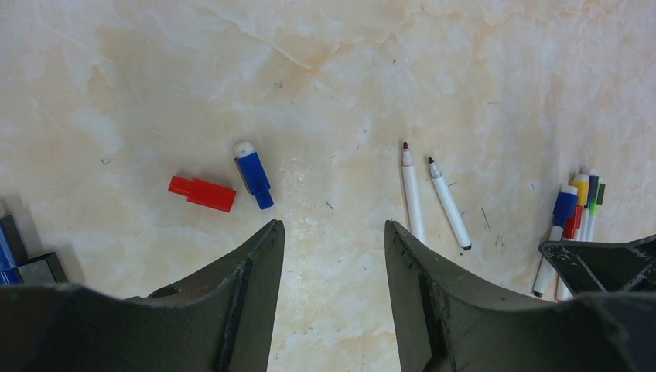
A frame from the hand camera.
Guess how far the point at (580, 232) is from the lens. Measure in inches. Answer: I'd estimate 13.3 inches.
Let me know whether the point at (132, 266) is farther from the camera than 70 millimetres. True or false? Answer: True
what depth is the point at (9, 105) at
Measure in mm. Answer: The camera is 150 millimetres from the point at (9, 105).
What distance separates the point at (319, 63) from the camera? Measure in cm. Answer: I'd say 21.1 centimetres.
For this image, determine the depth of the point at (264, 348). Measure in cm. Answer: Maybe 10.8 centimetres.
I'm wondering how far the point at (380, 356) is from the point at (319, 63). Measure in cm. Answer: Roughly 21.8 centimetres.
